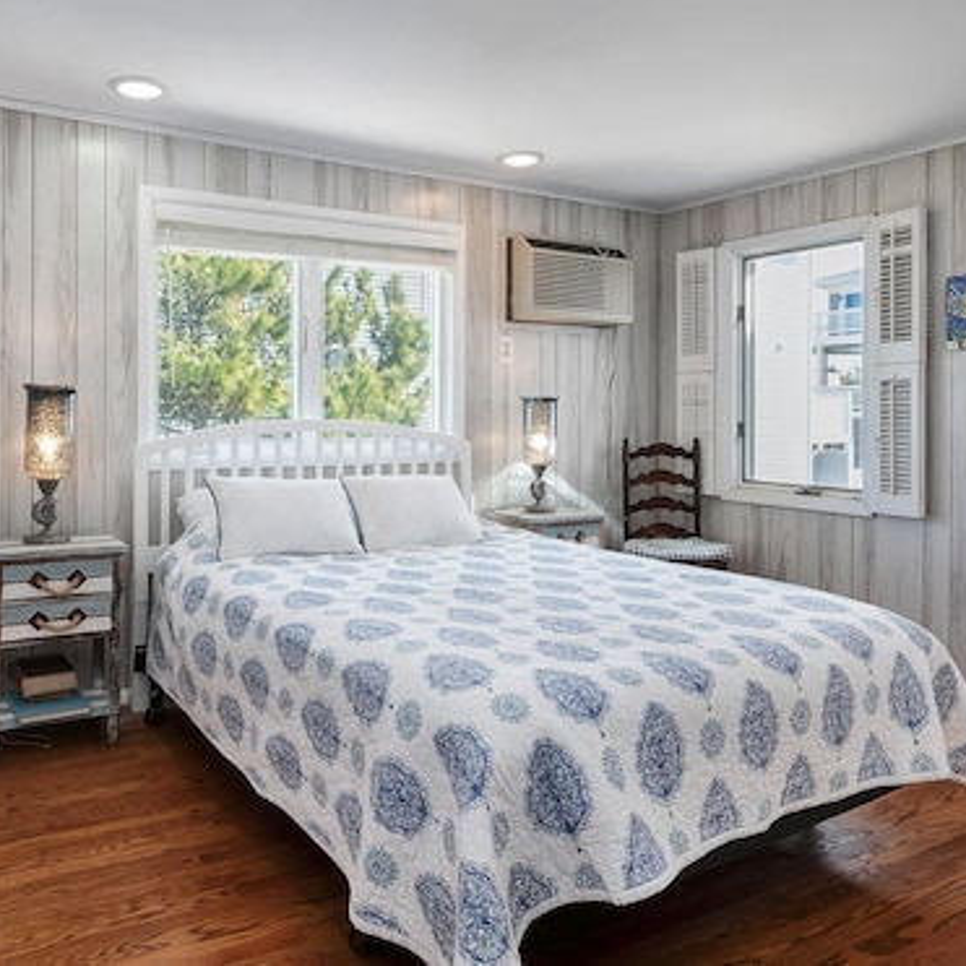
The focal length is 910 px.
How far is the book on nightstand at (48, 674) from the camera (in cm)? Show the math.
Opposite edges: (13, 680), (77, 671)
Real size ~ 23.1 cm
Size in the image = sqrt((77 - 13)**2 + (680 - 671)**2) = 65 px
Distance = focal length * real size / size in the image = 910 * 23.1 / 65 = 323.4 cm
